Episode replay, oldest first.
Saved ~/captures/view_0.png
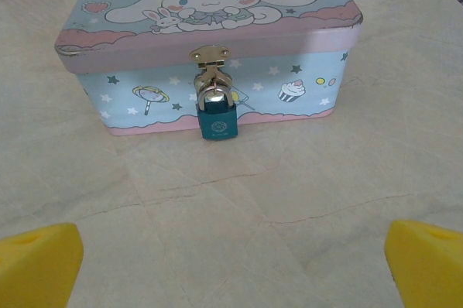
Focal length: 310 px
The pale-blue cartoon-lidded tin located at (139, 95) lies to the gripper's left.
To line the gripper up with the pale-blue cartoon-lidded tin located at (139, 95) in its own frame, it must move 0.3 centimeters up.
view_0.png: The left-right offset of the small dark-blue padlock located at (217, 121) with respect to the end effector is 0.9 centimeters to the left.
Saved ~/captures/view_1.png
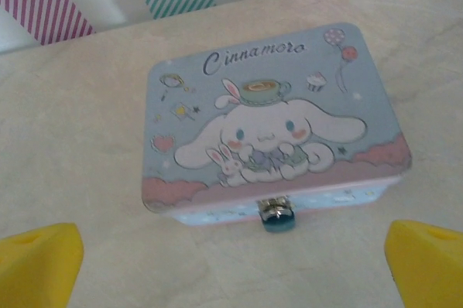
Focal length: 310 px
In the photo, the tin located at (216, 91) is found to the left of the gripper.
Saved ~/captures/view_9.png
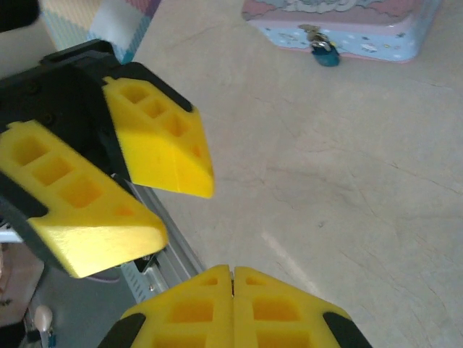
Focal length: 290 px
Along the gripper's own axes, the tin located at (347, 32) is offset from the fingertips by 10.6 centimeters to the right, 7.5 centimeters up and 21.9 centimeters forward.
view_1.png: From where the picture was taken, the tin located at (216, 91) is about 23.4 centimeters away.
